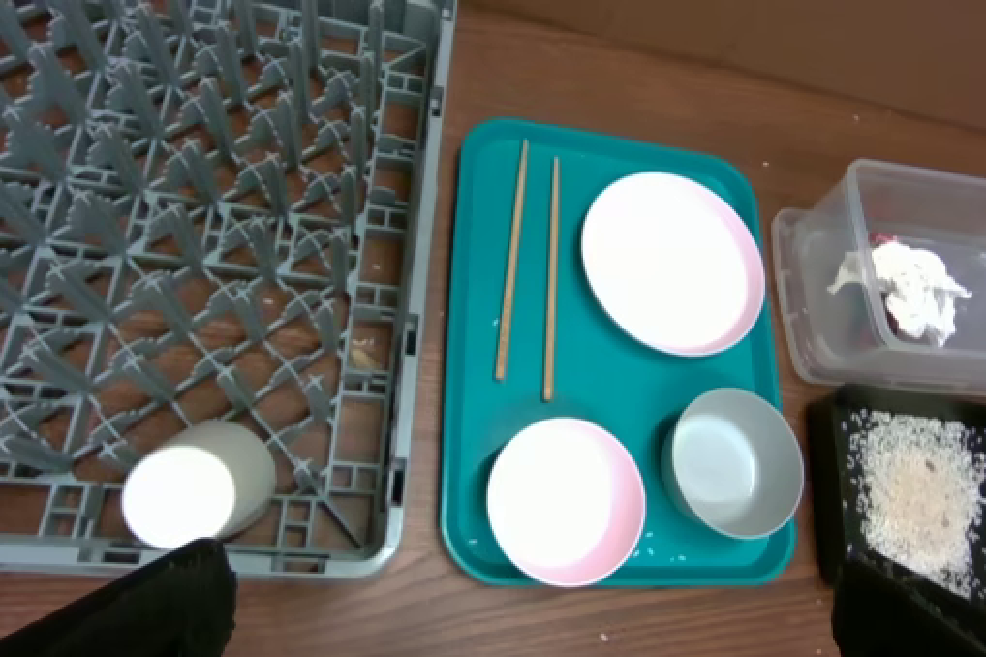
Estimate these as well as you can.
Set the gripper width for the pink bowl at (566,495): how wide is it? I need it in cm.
11.8 centimetres
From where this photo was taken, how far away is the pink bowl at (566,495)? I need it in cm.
47.9 centimetres
